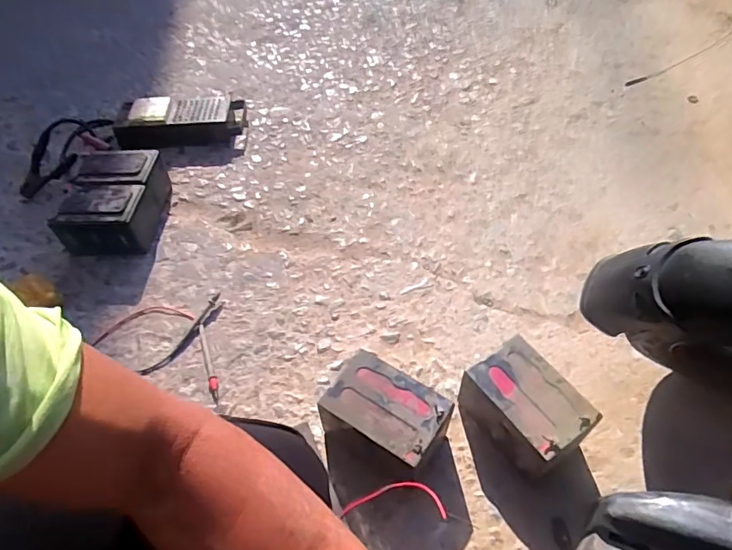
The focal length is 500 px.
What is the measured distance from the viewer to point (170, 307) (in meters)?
0.869

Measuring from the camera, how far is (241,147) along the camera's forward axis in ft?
3.740

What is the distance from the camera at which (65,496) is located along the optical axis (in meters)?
0.281

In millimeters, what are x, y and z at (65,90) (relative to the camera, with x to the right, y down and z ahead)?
(-776, -476, 1305)

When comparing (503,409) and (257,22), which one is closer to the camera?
(503,409)

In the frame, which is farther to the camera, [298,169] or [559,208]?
[298,169]

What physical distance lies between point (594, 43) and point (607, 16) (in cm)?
14.5

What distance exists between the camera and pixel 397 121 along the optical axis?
1205 mm

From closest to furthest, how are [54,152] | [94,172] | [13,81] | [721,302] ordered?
[721,302]
[94,172]
[54,152]
[13,81]

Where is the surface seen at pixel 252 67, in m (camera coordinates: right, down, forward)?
(-0.315, -0.576, 1.402)

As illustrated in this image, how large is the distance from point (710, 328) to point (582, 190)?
58.8cm

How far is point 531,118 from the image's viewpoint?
46.62 inches

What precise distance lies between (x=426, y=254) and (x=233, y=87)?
75.6cm

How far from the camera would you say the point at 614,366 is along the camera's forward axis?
0.780 m

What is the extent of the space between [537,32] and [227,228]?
1.072m

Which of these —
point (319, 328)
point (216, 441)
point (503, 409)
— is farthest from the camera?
point (319, 328)

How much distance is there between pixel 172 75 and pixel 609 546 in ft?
4.674

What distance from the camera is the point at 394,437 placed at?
619mm

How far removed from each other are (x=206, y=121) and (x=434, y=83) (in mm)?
588

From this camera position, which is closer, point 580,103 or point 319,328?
point 319,328

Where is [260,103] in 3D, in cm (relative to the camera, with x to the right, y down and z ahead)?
(-26.6, -43.2, 127.3)

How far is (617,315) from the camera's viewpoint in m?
0.567

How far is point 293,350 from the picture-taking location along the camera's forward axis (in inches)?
32.18
